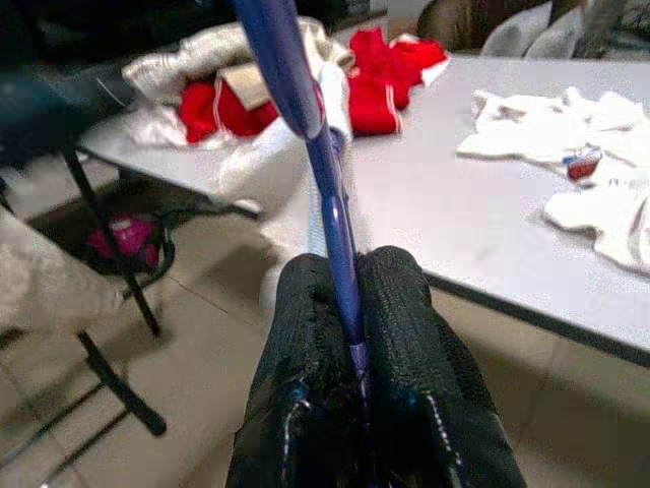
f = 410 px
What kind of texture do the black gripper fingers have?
The black fingers have a ridged, mesh-like texture.
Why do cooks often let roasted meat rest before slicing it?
Resting helps the meat hold on to its juices when it is cut.
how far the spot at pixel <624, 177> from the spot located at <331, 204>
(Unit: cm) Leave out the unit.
47.3
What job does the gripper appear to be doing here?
It seems to be handling clothes with a hanger, perhaps to hang them up.
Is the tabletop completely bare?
No, there are white and red fabric items lying on it.
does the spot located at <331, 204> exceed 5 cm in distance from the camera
Yes
